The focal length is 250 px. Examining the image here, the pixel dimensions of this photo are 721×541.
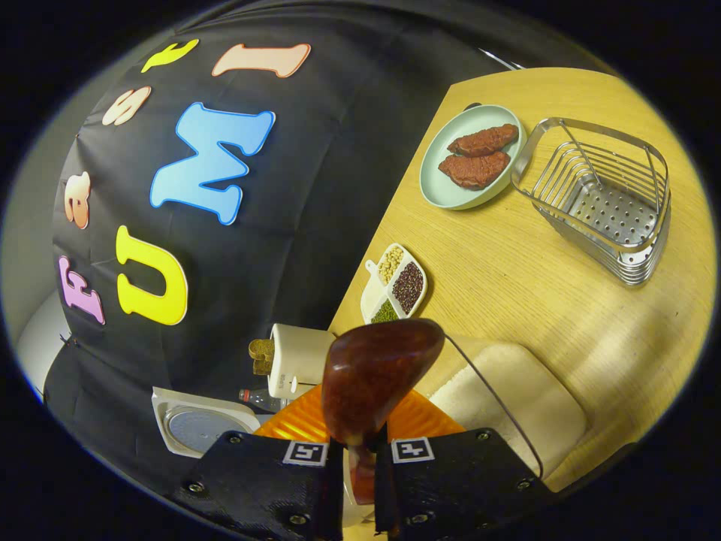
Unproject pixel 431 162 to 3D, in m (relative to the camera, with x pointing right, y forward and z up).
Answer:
(0.121, 0.365, 0.207)

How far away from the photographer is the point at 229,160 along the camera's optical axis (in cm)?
48.6

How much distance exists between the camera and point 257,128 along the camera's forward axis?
18.32 inches

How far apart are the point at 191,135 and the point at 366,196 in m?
0.52

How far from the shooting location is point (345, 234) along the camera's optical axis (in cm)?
62.7

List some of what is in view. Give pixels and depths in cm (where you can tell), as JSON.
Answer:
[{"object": "empty wire chopstick holder", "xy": [598, 199]}, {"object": "pale wooden tabletop", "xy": [512, 277], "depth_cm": 21.6}, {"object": "dark brown wooden spoon", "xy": [377, 375], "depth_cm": 6.4}]

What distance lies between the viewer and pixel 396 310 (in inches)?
14.14

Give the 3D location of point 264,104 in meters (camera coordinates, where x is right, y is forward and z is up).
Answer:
(-0.235, 0.436, 0.471)

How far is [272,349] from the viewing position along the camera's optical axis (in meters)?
0.42

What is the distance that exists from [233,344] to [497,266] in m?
0.75

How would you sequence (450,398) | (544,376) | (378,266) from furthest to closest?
(378,266) > (450,398) > (544,376)

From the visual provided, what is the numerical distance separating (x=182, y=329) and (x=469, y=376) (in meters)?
0.80

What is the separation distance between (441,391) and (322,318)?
53.7 centimetres

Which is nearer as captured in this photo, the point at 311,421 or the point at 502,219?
the point at 311,421

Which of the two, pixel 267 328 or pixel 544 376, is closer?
pixel 544 376

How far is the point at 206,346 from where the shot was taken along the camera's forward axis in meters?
0.65

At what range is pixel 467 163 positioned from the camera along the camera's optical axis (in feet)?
0.95

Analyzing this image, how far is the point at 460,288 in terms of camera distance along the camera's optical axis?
0.28 metres
